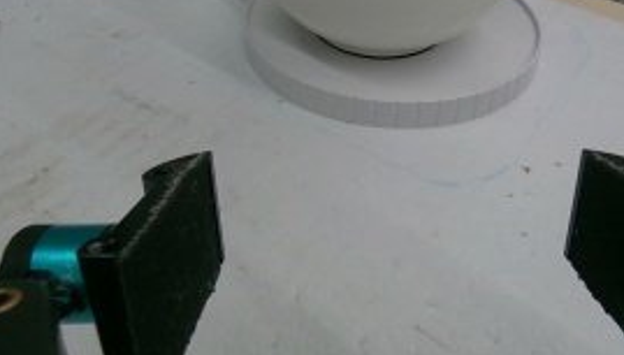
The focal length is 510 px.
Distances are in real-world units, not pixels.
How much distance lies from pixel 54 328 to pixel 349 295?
0.122 metres

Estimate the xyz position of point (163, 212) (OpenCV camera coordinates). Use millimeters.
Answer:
(-25, 6, 88)

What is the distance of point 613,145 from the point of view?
0.229 meters

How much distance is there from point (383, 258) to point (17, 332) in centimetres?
13.8

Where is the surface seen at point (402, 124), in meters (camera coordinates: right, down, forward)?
(0.043, -0.025, 0.239)

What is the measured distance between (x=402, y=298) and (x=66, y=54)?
23.1 cm

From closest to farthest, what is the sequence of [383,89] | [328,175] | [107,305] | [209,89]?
[107,305], [328,175], [383,89], [209,89]

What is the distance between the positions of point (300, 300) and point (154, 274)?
0.098m

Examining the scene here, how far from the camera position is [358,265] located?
0.184 meters

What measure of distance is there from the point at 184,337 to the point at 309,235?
10.6 centimetres

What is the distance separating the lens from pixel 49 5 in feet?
1.092

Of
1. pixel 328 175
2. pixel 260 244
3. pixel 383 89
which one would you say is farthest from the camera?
pixel 383 89

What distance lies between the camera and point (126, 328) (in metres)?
0.075

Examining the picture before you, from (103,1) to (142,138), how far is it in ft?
0.477

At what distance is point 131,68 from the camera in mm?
281

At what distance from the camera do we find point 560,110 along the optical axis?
0.248 metres

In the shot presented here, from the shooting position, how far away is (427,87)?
242 millimetres

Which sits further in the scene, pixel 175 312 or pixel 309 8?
pixel 309 8

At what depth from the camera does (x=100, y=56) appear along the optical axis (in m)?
0.290

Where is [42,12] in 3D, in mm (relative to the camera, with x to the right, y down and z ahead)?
(-162, -99, 326)

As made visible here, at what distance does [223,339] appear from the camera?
0.541 feet

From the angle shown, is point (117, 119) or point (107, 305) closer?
point (107, 305)
